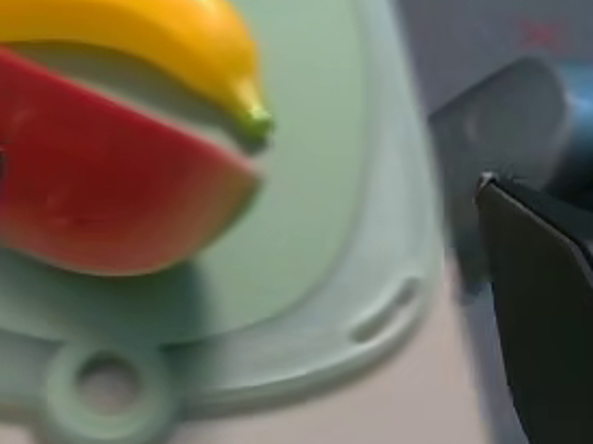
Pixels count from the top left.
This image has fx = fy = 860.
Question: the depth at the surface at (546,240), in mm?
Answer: About 111 millimetres.

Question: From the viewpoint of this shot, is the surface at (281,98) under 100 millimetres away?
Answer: no

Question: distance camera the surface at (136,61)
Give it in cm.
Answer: The surface at (136,61) sits about 28.5 centimetres away.

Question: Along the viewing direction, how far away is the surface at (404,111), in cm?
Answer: Its depth is about 29.7 centimetres.

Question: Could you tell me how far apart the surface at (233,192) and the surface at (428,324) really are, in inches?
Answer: Around 3.2 inches, point to point.

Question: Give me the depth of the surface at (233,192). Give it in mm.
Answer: I'd say 197 millimetres.

